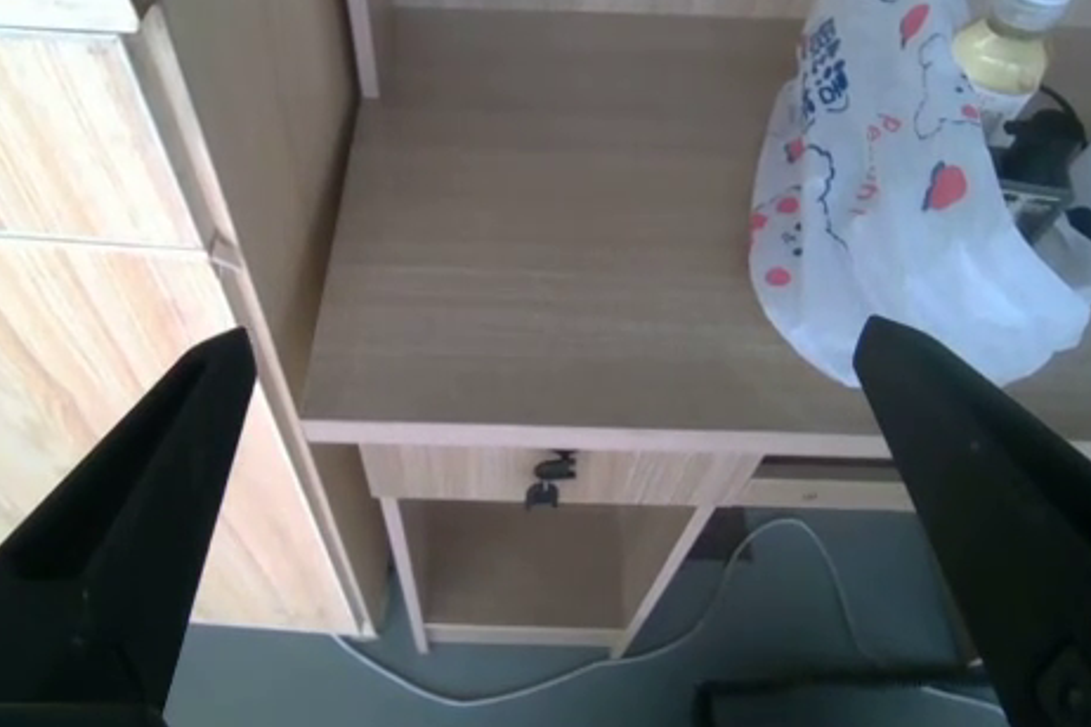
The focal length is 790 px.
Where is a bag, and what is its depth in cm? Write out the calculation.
Pixel: (884, 180)
Opposite edges: (748, 238), (986, 145)
Size in pixels = √((986 - 748)² + (238 - 145)²) = 256 px
Physical size ≈ 15.2 cm
Depth = focal length × physical size / size in pixels = 790 × 15.2 / 256 = 46.9 cm
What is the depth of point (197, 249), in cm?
43.0
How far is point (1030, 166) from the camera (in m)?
0.478
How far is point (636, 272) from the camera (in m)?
0.570
